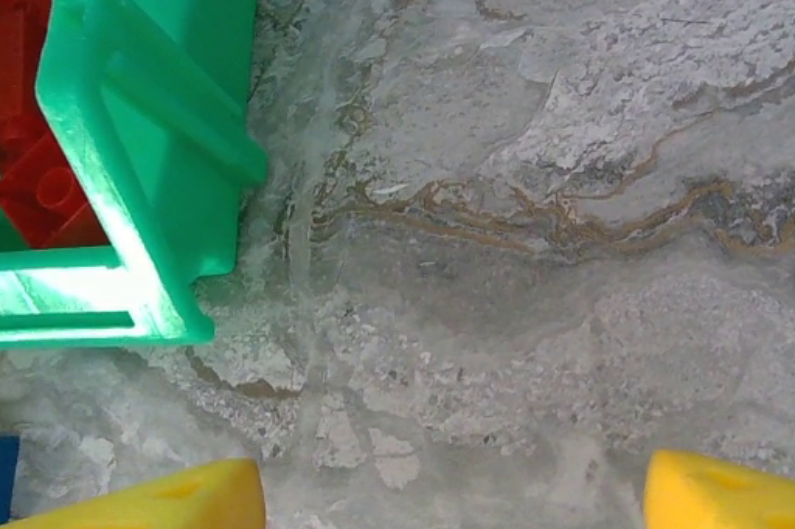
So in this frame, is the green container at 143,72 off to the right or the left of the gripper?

left

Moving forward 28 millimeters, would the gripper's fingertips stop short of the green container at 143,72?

yes

